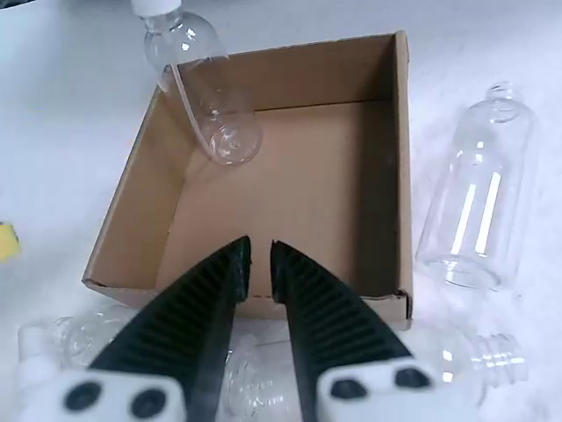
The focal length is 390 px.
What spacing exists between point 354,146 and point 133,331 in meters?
0.210

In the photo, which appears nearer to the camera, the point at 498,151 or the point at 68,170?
the point at 498,151

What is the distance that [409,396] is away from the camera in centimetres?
7.3

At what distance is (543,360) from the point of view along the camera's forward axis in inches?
6.91

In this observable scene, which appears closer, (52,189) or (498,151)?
(498,151)

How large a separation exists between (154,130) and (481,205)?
0.205 metres

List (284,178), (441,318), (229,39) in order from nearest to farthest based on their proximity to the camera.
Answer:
(441,318), (284,178), (229,39)

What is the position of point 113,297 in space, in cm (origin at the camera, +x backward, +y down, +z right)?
(-22.0, 4.8, -9.7)

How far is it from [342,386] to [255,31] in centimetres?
36.6

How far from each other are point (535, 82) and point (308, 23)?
196mm

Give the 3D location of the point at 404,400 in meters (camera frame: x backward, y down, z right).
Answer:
(-0.072, 0.034, 0.021)

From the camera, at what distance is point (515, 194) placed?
22.0 cm

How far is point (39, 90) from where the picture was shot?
0.421 m

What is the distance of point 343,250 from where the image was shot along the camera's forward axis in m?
0.232

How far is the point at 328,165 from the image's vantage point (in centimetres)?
26.9

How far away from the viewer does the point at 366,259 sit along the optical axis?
22.5cm

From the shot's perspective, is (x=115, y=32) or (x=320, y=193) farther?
(x=115, y=32)

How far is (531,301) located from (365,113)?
16.0 centimetres

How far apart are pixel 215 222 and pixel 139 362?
18.4 cm

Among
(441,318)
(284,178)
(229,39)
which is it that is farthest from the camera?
(229,39)

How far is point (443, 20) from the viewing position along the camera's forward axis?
0.315 m

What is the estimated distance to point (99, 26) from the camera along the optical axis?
465 millimetres

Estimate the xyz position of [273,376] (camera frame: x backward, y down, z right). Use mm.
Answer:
(-202, 84, -8)
